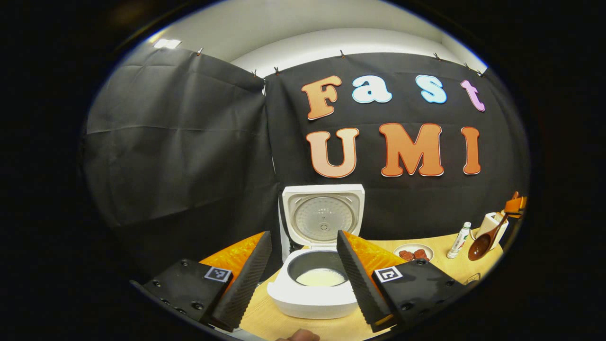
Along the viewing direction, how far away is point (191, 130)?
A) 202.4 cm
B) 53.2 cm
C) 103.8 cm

B)

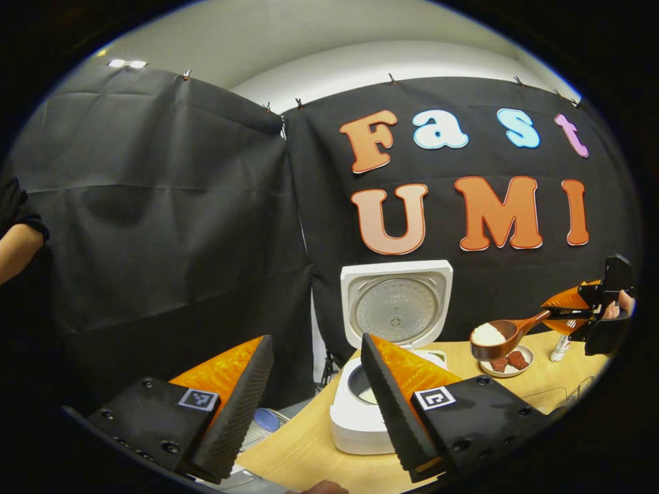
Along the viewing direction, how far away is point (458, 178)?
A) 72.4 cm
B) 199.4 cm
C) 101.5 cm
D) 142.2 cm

A)

